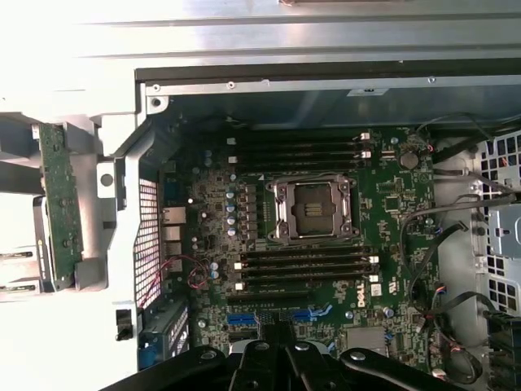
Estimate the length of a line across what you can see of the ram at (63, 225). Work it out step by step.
True span ≈ 16.3 cm
Edges: (53, 124), (70, 286)
Span in pixels = √((70 − 53)² + (286 − 124)²) = 163 px
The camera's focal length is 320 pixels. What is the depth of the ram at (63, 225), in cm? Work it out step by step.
Distance from the camera = focal length × true span ÷ span in pixels = 320 × 16.3 ÷ 163 = 32.0 cm
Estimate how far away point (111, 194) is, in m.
0.225
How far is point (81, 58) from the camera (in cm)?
38.3
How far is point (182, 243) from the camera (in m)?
0.356
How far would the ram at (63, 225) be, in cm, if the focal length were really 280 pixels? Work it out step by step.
Distance from the camera = focal length × true span ÷ span in pixels = 280 × 16.3 ÷ 163 = 28.0 cm
